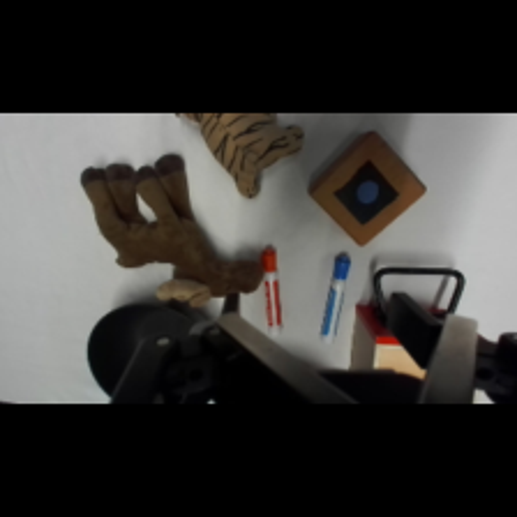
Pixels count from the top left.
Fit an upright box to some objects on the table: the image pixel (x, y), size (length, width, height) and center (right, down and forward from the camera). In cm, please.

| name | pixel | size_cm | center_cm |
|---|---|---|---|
| brown plush moose | [176, 238] | [21.8, 13.0, 6.0] | [-11.0, -3.0, 34.0] |

